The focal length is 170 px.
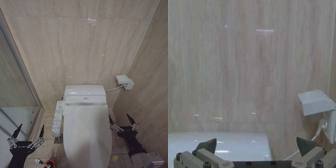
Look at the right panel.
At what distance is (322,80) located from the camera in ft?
2.303

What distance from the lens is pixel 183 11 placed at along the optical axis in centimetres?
66.2

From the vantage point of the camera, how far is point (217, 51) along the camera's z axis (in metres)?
0.683

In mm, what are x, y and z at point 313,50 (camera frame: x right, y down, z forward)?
(250, -101, 684)

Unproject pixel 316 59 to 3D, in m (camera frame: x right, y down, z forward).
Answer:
(0.263, -0.075, 0.689)

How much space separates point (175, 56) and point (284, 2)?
46.8 centimetres

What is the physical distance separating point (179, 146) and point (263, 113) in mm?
346

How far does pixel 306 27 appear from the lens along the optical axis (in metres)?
0.672

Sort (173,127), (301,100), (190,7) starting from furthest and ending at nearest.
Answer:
(173,127), (190,7), (301,100)

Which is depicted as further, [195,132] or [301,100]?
[195,132]

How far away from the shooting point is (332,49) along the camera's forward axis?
681 mm

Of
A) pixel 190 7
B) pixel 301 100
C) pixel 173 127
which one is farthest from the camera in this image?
pixel 173 127

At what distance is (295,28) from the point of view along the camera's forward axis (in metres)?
0.672

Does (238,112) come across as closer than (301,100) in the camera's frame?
No

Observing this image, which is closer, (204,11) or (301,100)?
(301,100)

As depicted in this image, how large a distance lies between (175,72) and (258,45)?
14.01 inches

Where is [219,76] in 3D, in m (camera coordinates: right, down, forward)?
(-0.136, -0.023, 0.697)

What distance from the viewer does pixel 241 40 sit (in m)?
0.678

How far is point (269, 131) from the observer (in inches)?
28.86

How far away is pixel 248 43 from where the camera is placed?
67.9 centimetres

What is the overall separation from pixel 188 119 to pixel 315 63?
1.854 feet

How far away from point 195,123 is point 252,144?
0.952 ft

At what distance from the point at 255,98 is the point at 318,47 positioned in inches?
11.83
